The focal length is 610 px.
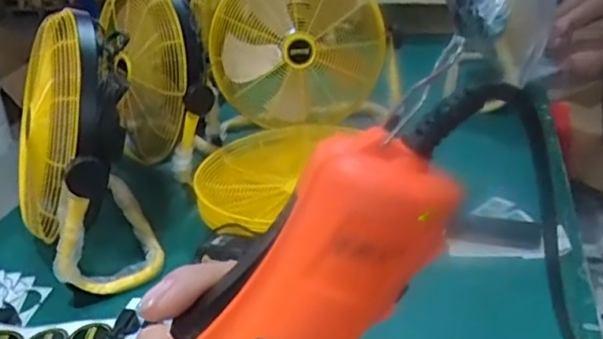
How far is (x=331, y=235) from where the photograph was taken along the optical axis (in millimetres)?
177

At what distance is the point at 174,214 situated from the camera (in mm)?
1316

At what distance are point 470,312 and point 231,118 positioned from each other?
963mm

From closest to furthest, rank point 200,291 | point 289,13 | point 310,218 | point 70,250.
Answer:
point 310,218 → point 200,291 → point 70,250 → point 289,13

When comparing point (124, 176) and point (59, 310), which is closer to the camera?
point (59, 310)

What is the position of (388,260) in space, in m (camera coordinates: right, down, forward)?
(0.026, 0.027, 0.180)

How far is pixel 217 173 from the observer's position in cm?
135.6

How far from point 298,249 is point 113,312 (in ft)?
3.07

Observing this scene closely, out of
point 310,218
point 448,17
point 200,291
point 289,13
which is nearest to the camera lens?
point 310,218

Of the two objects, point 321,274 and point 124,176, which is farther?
point 124,176

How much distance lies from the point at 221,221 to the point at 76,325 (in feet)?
1.07

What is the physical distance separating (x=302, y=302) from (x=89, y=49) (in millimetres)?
944

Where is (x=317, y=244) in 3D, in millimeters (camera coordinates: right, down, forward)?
(5, 22, 180)

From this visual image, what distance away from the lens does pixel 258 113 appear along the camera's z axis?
1.59 metres

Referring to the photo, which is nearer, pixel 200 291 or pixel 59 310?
pixel 200 291

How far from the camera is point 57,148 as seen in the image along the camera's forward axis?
978mm

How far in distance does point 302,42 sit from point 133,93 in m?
0.42

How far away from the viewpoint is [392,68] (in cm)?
148.2

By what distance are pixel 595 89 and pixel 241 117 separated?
5.594 feet

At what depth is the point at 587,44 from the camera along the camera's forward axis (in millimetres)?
1869

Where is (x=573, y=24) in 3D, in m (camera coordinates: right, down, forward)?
(0.783, -0.419, 1.761)

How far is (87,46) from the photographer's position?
1016mm

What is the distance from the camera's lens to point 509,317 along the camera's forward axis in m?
0.77
